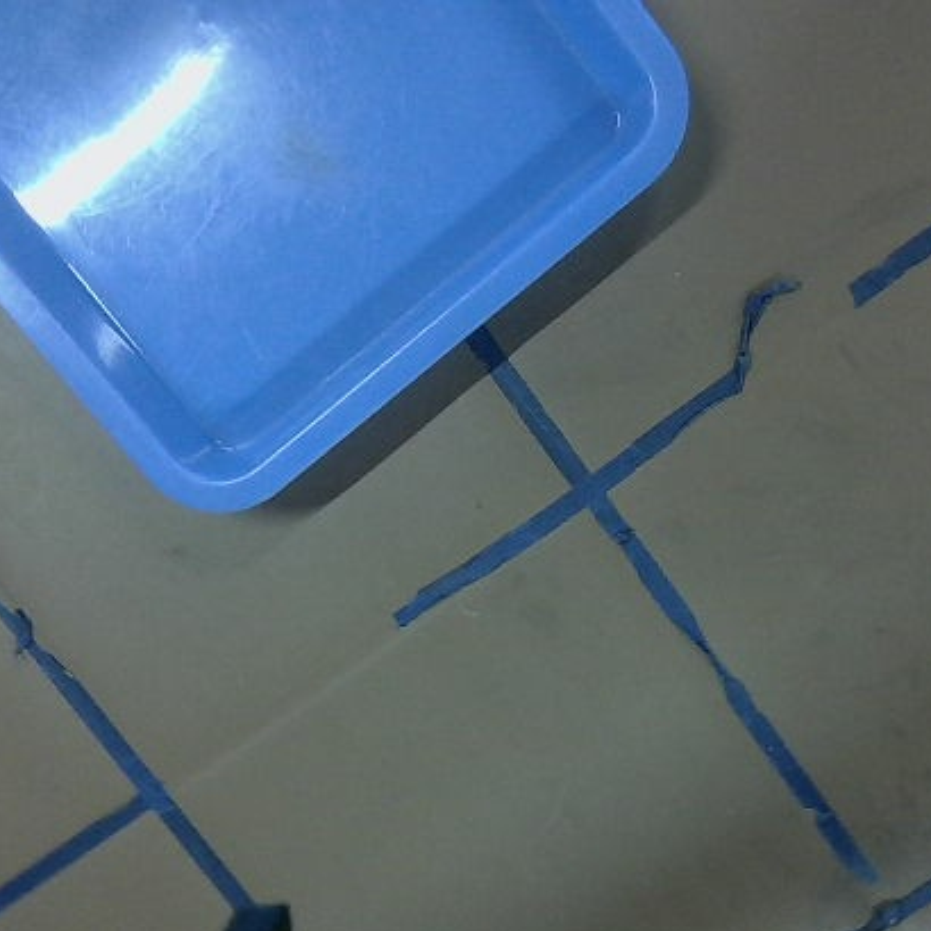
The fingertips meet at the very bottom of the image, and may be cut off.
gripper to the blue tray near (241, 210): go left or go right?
left
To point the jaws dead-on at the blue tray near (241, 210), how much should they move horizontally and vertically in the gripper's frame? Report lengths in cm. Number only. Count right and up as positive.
-13, 17
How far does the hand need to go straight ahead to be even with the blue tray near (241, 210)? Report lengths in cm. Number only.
30
